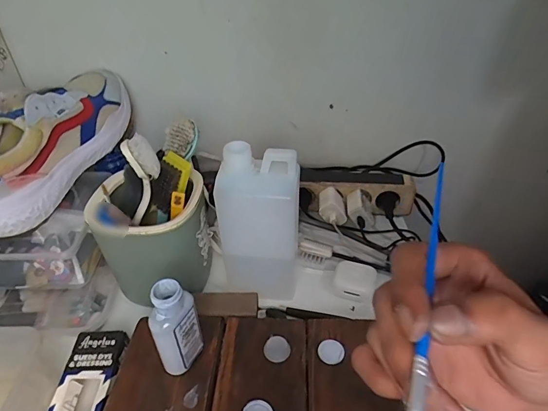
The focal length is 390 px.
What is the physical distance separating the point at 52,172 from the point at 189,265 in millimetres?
197

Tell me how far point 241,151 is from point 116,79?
313 millimetres

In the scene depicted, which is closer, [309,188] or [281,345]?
[281,345]

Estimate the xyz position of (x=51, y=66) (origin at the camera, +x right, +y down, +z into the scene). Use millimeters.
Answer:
(-347, -216, 608)

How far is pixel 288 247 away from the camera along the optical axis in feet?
1.459

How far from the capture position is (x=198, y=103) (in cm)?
67.8

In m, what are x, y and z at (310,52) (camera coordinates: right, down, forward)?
(0.055, -0.230, 0.586)

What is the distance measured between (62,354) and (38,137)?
0.819ft

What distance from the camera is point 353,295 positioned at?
49.9 centimetres

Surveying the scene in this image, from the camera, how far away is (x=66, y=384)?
0.397 meters

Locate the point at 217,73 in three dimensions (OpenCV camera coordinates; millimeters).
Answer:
(-94, -217, 643)

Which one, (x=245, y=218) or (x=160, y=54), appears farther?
(x=160, y=54)

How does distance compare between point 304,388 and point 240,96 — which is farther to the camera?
point 240,96

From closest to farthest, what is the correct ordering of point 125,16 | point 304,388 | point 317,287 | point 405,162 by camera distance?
point 304,388, point 317,287, point 125,16, point 405,162

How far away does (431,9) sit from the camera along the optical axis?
0.348m

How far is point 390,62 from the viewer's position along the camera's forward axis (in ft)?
1.681

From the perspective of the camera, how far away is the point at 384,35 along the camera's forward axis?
440mm

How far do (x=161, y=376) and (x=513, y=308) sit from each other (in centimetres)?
33.6

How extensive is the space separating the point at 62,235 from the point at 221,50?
359mm

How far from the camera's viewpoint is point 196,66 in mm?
642

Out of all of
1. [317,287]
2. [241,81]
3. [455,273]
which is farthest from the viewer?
[241,81]

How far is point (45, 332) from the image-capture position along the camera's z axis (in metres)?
0.447

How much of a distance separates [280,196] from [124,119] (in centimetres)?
30.8
